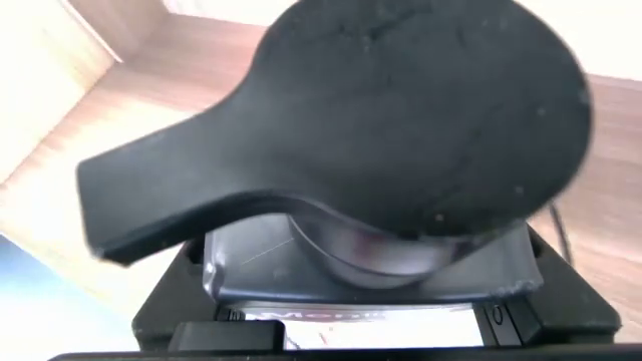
How far does the camera sit from the point at (x=125, y=131)?
Answer:
About 0.443 metres
Which is more close to camera, the point at (x=580, y=266) or the point at (x=70, y=189)?
Answer:
The point at (x=580, y=266)
What is the depth value of the point at (x=61, y=266)?
Answer:
About 0.388 metres
Depth of the point at (x=76, y=226) from the viewer?
Answer:
About 0.413 metres
distance from camera to the point at (x=540, y=225)?
Answer:
About 0.285 metres
